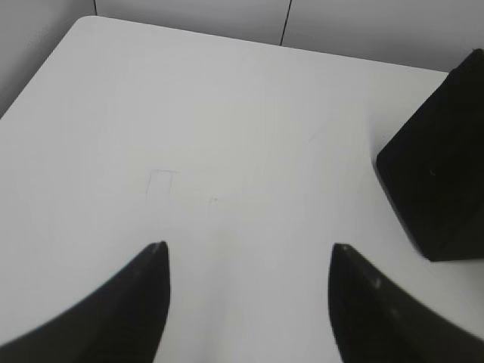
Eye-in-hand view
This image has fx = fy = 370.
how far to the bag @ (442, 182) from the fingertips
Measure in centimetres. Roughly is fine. 33
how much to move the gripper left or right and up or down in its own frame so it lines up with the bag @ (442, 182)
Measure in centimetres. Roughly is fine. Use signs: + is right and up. 20, -7
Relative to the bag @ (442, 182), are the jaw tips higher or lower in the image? lower
